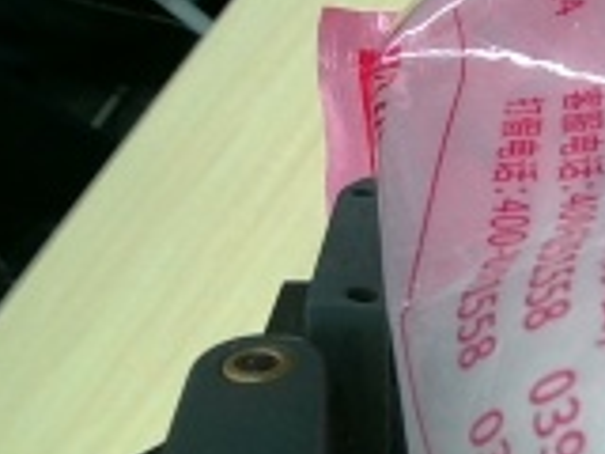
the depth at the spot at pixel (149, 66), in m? 2.07
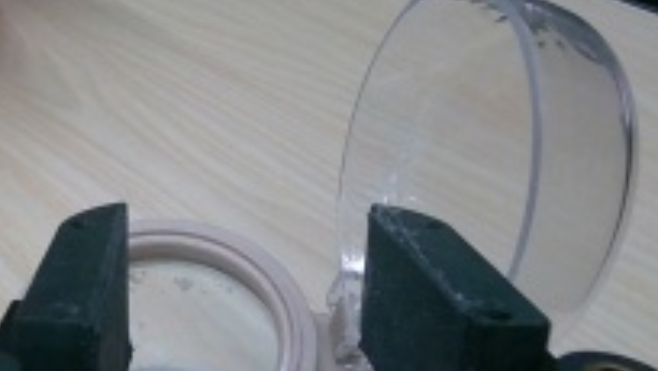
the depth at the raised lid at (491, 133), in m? 0.17
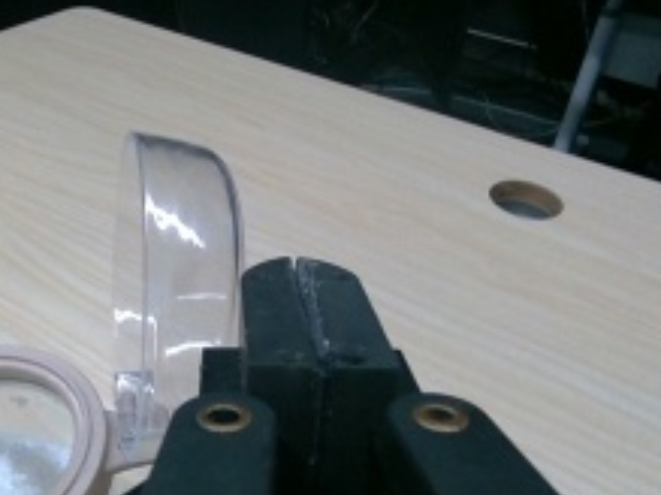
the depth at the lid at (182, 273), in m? 0.11
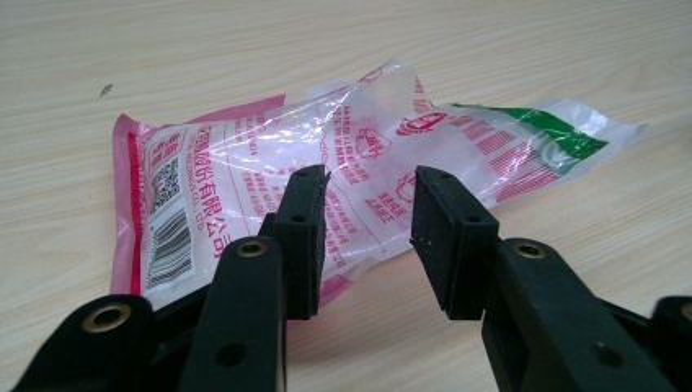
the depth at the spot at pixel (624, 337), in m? 0.05
